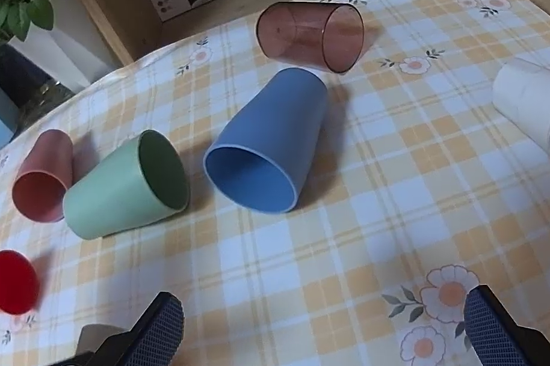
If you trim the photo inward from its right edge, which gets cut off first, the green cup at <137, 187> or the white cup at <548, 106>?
the white cup

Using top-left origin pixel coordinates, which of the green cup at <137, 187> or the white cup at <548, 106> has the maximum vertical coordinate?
the green cup

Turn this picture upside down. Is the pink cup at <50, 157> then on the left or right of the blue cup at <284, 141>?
right

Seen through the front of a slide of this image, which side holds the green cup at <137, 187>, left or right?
left

